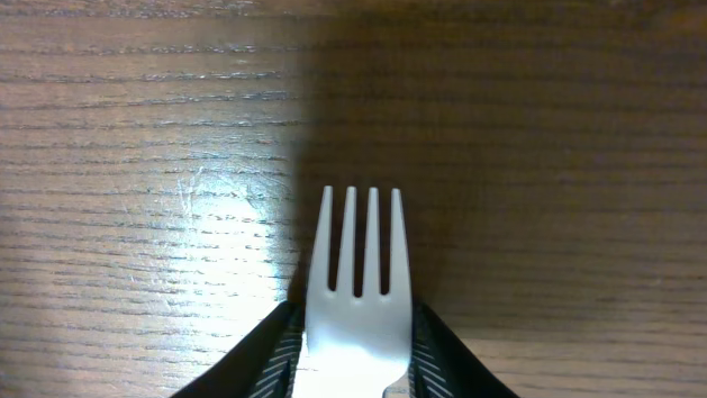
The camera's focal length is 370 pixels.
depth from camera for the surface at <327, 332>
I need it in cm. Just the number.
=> 9
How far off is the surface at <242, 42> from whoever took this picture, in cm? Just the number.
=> 8
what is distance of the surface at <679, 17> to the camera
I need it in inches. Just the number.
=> 3
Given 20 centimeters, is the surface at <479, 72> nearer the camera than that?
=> Yes.
